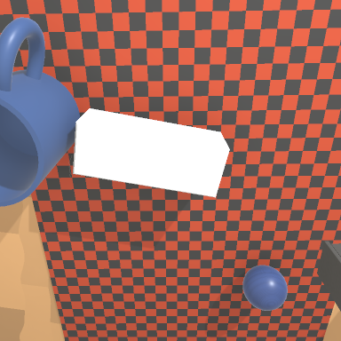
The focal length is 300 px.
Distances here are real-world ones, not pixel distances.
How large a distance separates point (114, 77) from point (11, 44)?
8.0cm

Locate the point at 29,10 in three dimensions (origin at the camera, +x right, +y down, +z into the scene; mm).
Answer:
(-95, -108, 201)

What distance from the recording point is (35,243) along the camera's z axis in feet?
0.94

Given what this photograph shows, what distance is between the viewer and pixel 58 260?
0.29 meters

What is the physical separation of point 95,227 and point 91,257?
0.116 feet

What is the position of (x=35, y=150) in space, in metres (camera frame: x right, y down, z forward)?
(-0.109, -0.016, 0.239)

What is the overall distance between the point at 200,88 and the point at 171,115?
0.097 feet

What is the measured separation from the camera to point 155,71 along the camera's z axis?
0.716 feet

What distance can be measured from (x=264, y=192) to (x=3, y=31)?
219 millimetres

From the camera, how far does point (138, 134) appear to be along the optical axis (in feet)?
0.65

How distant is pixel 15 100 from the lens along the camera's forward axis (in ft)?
0.52

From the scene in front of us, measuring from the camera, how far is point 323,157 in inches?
9.78

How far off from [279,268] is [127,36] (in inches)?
9.92

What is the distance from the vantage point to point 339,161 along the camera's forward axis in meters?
0.25

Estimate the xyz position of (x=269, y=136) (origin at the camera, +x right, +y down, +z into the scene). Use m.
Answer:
(0.079, -0.027, 0.240)

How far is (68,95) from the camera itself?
0.719 feet

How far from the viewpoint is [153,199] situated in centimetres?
26.4

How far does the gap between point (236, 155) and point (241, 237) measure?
0.275ft
